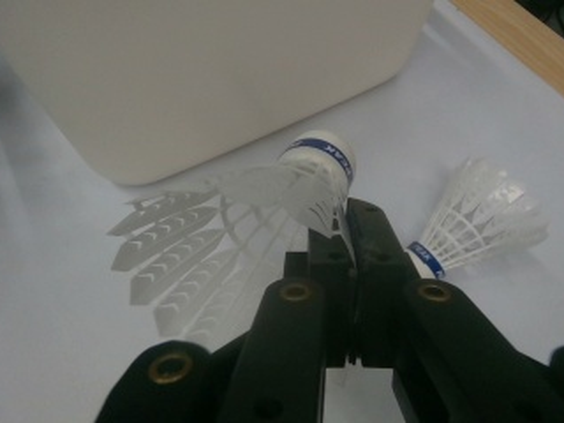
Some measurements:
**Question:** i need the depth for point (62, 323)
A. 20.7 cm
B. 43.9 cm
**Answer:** A

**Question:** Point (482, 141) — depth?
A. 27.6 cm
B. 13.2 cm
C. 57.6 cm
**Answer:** A

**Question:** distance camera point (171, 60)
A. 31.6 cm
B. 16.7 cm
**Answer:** B

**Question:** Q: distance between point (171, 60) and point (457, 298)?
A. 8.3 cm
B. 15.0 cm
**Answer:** B

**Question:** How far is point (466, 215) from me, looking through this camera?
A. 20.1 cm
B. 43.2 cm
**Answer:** A

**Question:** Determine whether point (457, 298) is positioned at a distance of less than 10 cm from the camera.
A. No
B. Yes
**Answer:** B

